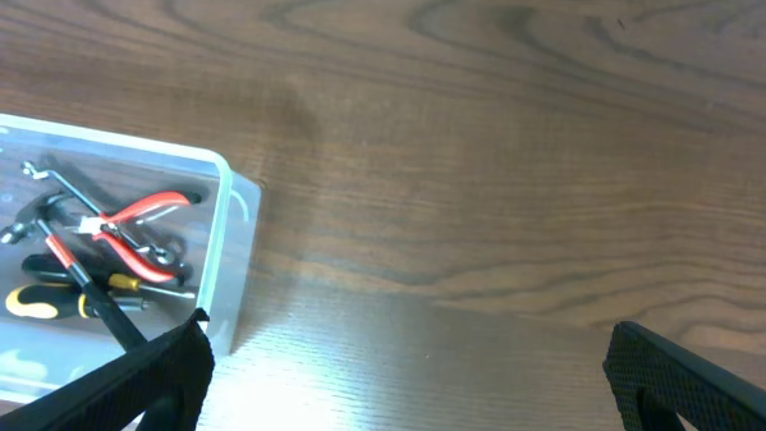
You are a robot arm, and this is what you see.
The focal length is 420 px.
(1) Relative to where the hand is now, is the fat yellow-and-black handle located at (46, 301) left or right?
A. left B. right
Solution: A
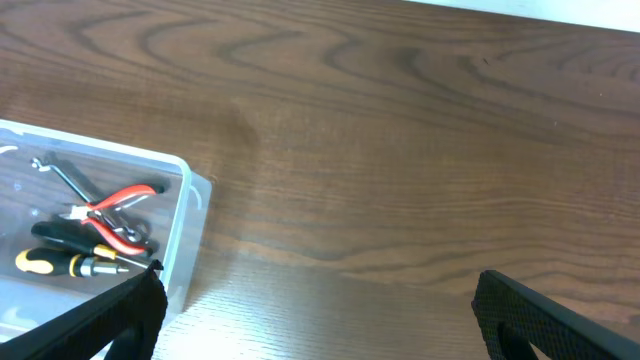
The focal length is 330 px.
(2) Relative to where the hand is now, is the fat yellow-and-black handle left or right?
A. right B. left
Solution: B
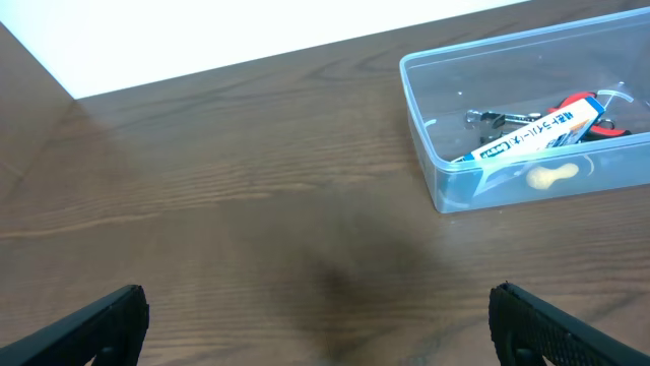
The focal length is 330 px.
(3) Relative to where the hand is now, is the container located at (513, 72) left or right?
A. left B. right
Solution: B
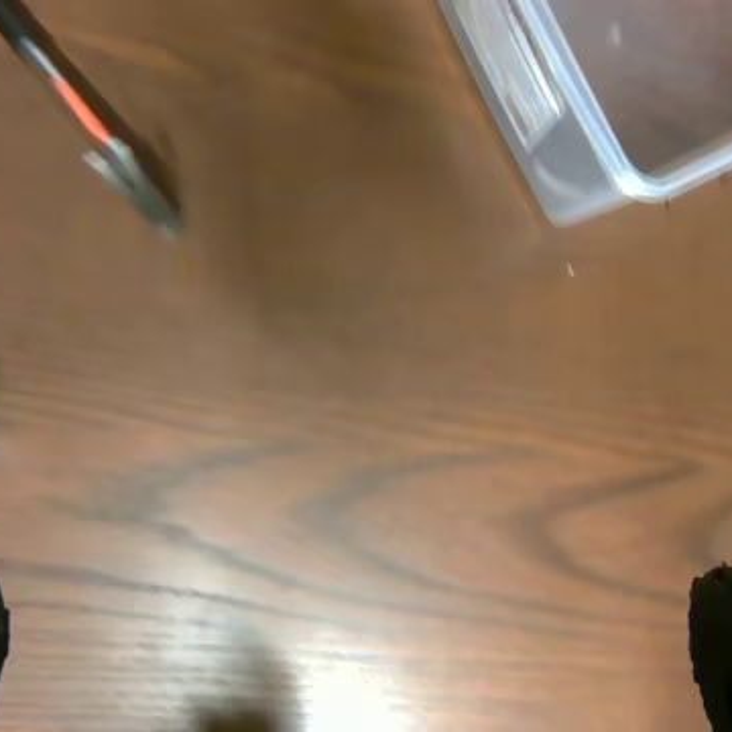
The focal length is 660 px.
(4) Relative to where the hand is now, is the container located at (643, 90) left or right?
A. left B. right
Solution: B
